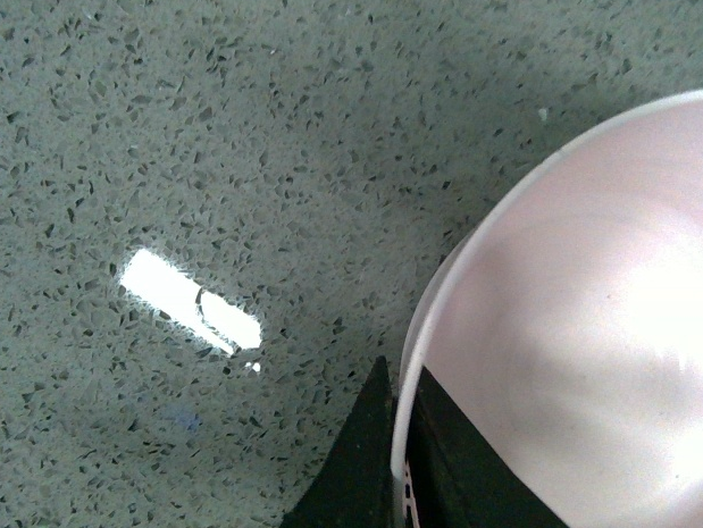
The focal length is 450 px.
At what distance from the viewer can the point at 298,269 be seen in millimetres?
112

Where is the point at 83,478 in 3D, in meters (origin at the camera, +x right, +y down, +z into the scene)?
(-0.067, 0.054, 0.111)

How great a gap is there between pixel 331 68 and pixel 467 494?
0.315 ft

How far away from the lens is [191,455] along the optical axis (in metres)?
0.112

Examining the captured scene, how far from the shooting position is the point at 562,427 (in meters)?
0.120

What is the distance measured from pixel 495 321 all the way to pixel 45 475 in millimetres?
118

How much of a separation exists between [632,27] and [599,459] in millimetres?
114

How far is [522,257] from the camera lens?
112mm

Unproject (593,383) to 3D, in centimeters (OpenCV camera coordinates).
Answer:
(6.4, 3.2, 12.0)

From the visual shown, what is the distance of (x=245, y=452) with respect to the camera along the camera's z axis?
11.3cm

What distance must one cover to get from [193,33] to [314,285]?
6.7cm

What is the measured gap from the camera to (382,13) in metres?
0.111

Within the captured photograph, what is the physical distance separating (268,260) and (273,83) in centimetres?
4.3

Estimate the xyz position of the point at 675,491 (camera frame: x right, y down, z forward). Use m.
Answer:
(0.088, 0.061, 0.121)

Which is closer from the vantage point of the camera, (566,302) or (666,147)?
(666,147)

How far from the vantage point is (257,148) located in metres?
0.110

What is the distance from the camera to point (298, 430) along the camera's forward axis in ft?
0.373

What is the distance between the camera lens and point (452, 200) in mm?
114
